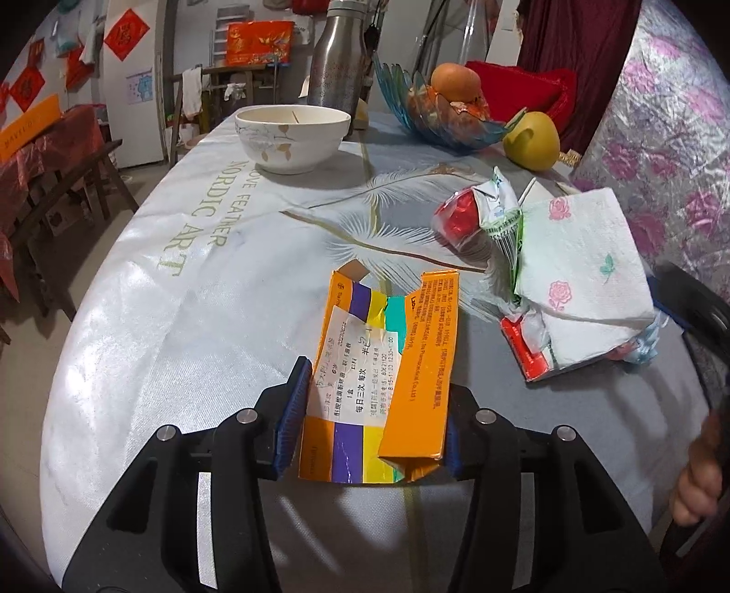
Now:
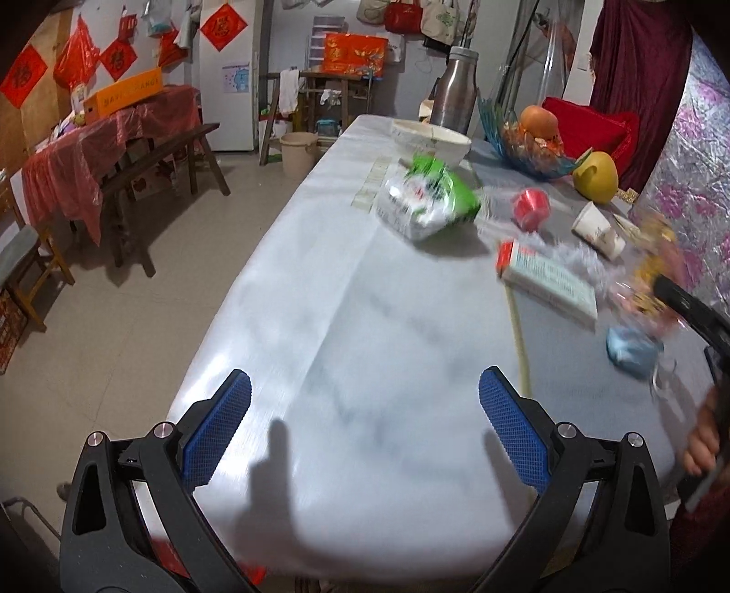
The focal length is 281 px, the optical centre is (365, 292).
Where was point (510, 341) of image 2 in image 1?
[392, 498]
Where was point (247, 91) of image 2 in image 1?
[152, 98]
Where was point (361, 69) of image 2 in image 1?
[266, 57]
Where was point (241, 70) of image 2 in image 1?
[144, 78]
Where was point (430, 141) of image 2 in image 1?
[278, 130]
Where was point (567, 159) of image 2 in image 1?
[494, 124]
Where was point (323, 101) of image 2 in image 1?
[227, 97]
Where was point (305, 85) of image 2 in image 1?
[210, 82]
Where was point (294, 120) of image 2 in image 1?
[201, 121]
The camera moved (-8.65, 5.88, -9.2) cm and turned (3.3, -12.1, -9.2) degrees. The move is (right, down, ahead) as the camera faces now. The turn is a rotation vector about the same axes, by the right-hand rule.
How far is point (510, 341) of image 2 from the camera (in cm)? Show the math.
In image 1: (392, 498)
Lens distortion: too large to triangulate
Depth ≈ 17.7 cm
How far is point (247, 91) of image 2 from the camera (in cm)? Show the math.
In image 1: (152, 98)
Lens distortion: too large to triangulate
Depth ≈ 165.1 cm
